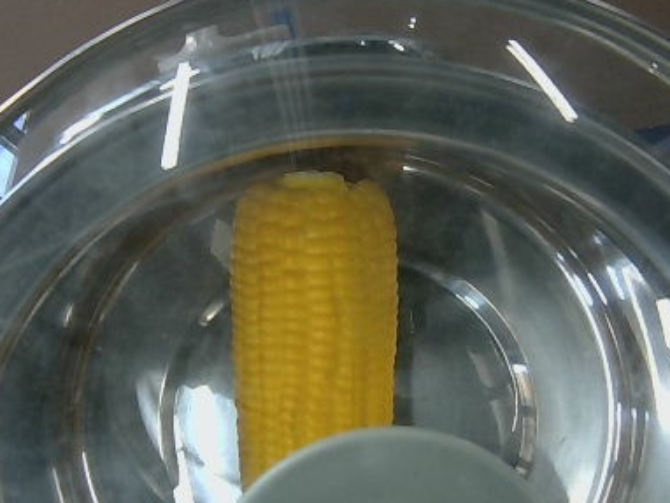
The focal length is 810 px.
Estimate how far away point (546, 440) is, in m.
0.296
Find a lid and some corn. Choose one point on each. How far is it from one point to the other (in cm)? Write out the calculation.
Lid: pixel (30, 396), depth ≈ 22.0 cm
Corn: pixel (313, 325), depth ≈ 23.3 cm
Difference in the image plane ≈ 7.8 cm
Depth difference = 23.3 - 22.0 = 1.3 cm
Distance = sqrt(difference in the image plane^2 + depth difference^2) = sqrt(7.8^2 + 1.3^2) = 7.9 cm
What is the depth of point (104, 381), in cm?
26.4
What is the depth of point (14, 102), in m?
0.175
